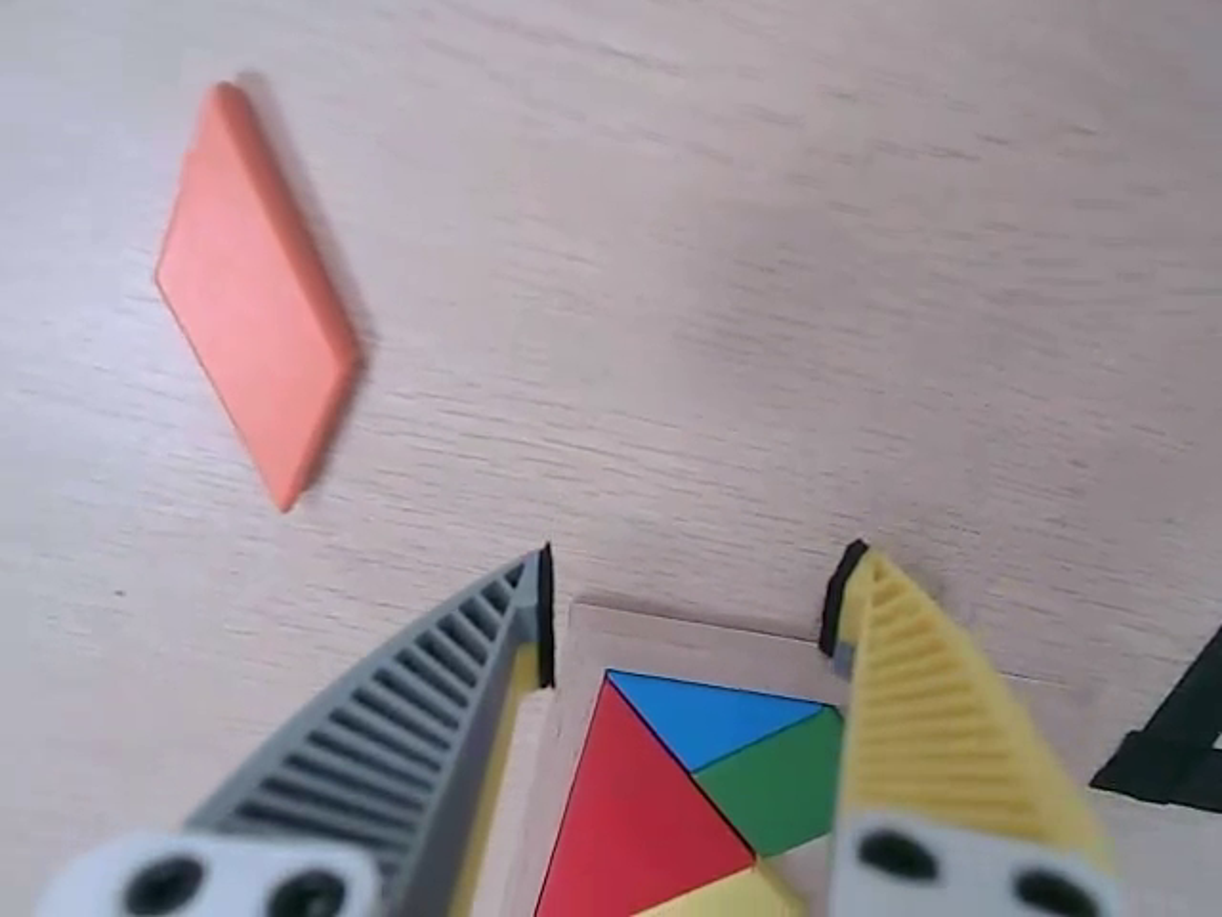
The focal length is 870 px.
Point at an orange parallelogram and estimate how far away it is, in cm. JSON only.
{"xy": [256, 325], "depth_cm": 14.7}
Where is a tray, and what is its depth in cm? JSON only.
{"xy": [688, 646], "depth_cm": 18.5}
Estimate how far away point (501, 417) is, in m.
0.162
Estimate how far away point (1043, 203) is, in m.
0.140
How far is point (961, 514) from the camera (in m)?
0.168
